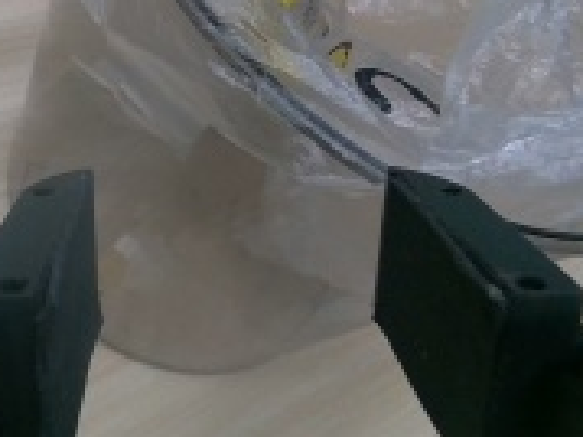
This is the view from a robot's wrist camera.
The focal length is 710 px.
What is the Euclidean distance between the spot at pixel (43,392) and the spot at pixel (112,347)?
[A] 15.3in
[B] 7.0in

B

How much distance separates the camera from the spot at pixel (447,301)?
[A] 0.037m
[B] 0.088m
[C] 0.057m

B

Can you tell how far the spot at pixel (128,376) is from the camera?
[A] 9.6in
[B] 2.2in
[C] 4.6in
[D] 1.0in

A

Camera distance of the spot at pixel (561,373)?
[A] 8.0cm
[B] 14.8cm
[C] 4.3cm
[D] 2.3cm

A

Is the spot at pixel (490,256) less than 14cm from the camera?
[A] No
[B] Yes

B

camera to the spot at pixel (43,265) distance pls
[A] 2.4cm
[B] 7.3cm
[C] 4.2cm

B

